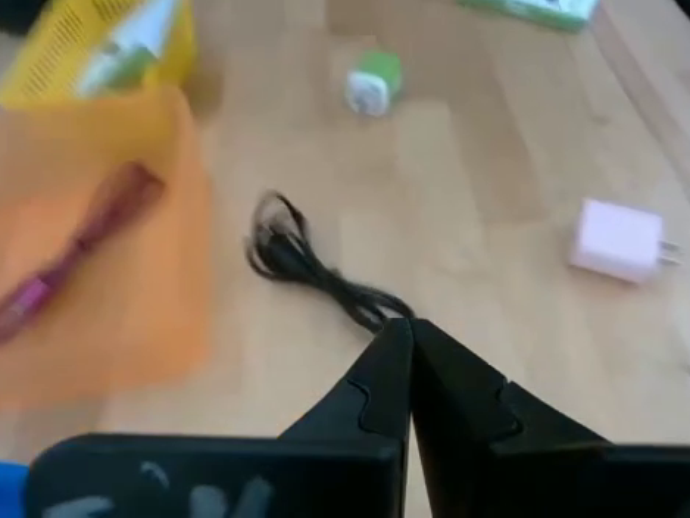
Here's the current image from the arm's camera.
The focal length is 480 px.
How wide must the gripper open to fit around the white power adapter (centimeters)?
roughly 4.4 centimeters
